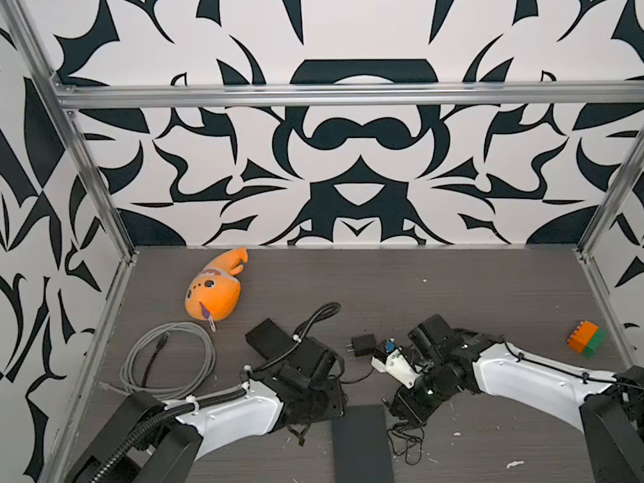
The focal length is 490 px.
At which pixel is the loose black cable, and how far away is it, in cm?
(164, 336), 105.2 cm
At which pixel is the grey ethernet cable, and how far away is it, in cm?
(170, 360), 102.7 cm
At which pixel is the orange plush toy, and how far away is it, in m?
(213, 297), 1.035 m
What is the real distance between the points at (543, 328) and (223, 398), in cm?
78.2
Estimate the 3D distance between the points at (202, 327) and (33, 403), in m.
0.340
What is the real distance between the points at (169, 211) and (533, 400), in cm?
95.2
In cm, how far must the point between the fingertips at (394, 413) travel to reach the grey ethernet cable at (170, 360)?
48.0
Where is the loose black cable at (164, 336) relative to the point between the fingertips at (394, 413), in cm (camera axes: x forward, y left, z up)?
14.0, 48.1, 13.3
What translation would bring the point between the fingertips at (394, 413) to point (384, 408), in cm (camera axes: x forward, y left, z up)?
0.9, 1.7, 0.6
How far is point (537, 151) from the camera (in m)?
1.088
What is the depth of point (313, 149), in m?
1.080
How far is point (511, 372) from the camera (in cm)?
61.0
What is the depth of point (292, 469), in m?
0.890
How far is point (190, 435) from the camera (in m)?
0.478
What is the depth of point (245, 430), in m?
0.609
